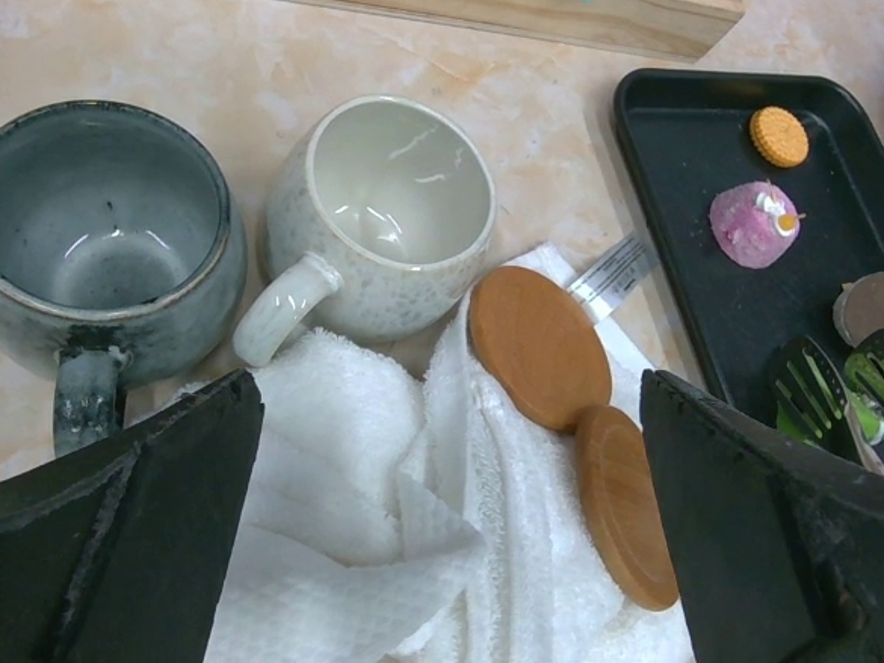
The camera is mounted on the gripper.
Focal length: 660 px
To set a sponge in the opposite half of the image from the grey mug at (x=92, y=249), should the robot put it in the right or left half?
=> right
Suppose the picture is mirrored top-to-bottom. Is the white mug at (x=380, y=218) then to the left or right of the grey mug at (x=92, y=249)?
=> right
